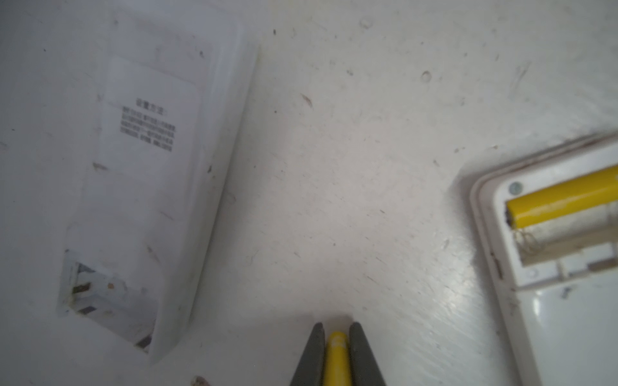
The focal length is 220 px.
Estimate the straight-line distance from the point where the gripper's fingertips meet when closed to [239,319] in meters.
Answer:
0.04

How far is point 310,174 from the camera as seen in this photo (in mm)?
90

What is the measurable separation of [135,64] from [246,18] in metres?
0.05

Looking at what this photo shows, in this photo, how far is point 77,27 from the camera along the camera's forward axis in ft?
0.33

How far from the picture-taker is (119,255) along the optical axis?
0.09 metres

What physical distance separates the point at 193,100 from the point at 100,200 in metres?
0.06

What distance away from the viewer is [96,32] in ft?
0.33

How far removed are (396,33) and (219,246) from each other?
11.0cm

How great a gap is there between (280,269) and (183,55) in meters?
0.09

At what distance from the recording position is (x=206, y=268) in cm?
10.4

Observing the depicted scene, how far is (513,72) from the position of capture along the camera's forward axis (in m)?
0.07

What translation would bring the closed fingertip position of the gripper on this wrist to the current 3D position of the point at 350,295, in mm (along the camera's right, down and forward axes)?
(9, -16, -1)

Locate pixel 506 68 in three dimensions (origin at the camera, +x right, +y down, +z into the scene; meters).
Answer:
(0.060, -0.046, 0.074)

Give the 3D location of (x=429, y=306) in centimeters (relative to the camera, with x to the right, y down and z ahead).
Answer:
(4.0, 3.7, 8.8)

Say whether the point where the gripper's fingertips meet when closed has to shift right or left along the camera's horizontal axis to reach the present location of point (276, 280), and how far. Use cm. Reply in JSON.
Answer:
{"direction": "left", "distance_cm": 2.4}

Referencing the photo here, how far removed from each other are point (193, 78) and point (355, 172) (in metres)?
0.07

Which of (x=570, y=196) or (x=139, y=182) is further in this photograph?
(x=139, y=182)

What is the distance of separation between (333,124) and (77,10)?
129mm

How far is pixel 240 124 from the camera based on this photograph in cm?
9.3

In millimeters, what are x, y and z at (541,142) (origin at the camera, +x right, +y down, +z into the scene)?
(73, -22, 75)

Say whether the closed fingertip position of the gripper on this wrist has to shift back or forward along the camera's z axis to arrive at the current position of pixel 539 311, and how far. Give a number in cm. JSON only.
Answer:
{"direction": "back", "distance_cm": 2.3}

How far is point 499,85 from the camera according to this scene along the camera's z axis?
75 millimetres

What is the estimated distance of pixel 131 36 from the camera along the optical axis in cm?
8.3

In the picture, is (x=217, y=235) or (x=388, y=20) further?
(x=217, y=235)
